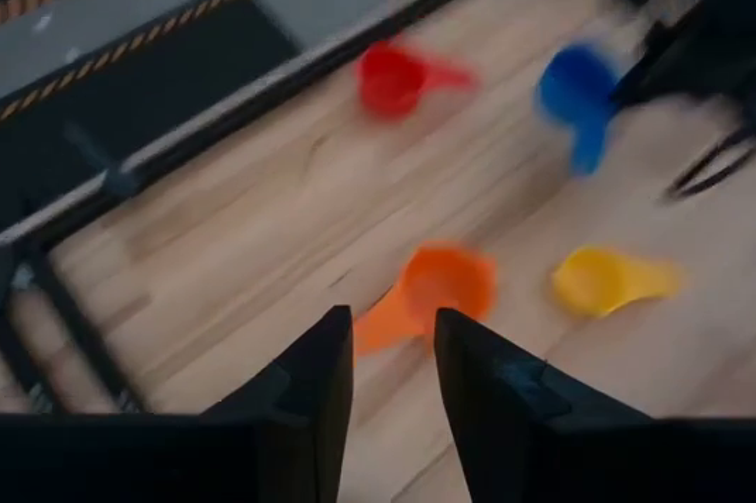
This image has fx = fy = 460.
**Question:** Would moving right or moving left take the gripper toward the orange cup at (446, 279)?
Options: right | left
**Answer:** right

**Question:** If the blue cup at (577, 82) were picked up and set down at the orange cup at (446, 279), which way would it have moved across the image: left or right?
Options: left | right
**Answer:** left

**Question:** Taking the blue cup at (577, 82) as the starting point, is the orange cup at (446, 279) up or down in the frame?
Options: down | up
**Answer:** down

